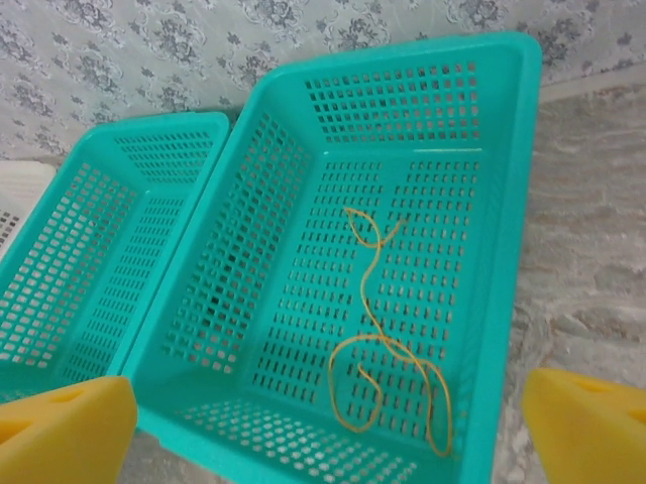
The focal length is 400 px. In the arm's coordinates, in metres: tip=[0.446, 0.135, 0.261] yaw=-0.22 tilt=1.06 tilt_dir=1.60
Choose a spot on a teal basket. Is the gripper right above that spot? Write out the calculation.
Teal basket: pixel (411, 131)
Spot straight below the gripper: (461, 454)
Gap right in the image ≈ 0.010 m (measured parallel to the ground, though from here the point appears left of the landing spot)
Gap up in the image ≈ 0.287 m
Image right, in the arm's axes = (cos(yaw), sin(yaw)) = (cos(-0.22), sin(-0.22)) = (0.976, -0.218)
Image up, in the arm's axes = (-sin(yaw), cos(yaw)) = (0.218, 0.976)
Move = gap right · image right + gap up · image up = 0.010 · (0.976, -0.218) + 0.287 · (0.218, 0.976) = (0.072, 0.278) m
Goal = tip + move = (0.446, 0.135) + (0.072, 0.278) = (0.518, 0.413) m
Length of the move = √(0.072² + 0.278²) = 0.287 m
Lined up (within 0.02 m)? 0.287 ≥ 0.02, so no
